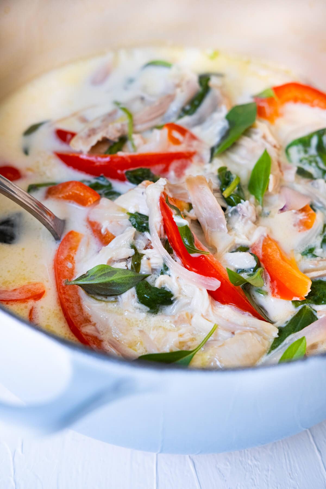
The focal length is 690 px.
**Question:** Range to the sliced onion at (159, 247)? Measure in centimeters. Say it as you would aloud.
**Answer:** Thirty-three centimetres.

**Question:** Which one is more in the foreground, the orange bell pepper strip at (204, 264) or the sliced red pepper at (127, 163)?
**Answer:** The orange bell pepper strip.

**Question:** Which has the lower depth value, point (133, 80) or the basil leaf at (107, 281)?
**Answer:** The basil leaf at (107, 281).

